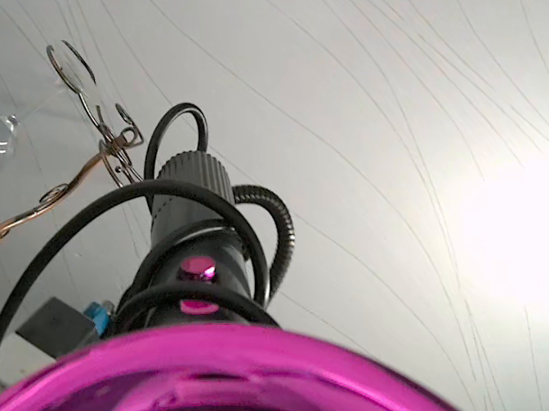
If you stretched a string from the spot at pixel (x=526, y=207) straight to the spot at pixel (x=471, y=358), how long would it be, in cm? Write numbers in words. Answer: twenty-two centimetres
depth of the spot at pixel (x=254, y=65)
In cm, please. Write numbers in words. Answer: seventy-four centimetres
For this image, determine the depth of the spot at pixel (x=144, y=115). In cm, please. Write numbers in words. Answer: seventy-three centimetres
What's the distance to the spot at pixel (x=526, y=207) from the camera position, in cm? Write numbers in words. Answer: eighty-one centimetres
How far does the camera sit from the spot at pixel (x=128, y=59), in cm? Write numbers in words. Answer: seventy-two centimetres
